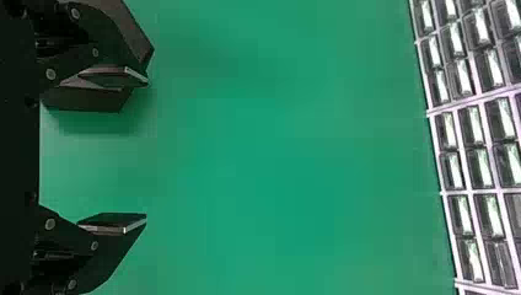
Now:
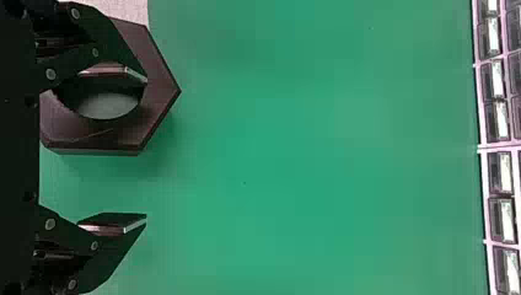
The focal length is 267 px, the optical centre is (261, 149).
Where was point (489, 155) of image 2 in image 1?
[436, 118]
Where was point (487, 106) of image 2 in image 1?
[430, 76]
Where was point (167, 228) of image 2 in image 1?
[151, 175]
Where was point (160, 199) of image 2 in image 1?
[143, 151]
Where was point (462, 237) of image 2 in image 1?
[421, 190]
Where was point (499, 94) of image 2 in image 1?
[437, 63]
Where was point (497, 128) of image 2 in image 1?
[439, 93]
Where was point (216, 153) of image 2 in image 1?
[190, 111]
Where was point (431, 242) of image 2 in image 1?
[393, 193]
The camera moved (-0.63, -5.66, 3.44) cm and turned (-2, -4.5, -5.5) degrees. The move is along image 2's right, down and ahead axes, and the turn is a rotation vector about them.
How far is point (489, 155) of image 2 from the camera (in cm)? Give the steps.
Match in image 1: (436, 118)
Lens distortion: small
Corrected for the turn = (436, 118) rotated by (2, 4.5, 5.5) degrees = (471, 125)
Shift in y = 125 - 155 = -30 px
Pixels from centre = 125 - 149 = -24 px
Depth = (focal length * move down - pixels from centre * move ahead) / shift = (267 * (-5.66) - (-24) * 3.44) / (-30) = (-1511.22 - (-82.56)) / (-30) = -1428.66 / (-30) = 47.6 cm
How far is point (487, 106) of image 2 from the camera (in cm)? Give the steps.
Match in image 1: (430, 76)
Lens distortion: small
Corrected for the turn = (430, 76) rotated by (2, 4.5, 5.5) degrees = (470, 80)
Shift in y = 80 - 106 = -26 px
Pixels from centre = 80 - 149 = -69 px
Depth = (focal length * move down - pixels from centre * move ahead) / shift = (267 * (-5.66) - (-69) * 3.44) / (-26) = (-1511.22 - (-237.36)) / (-26) = -1273.86 / (-26) = 49.0 cm
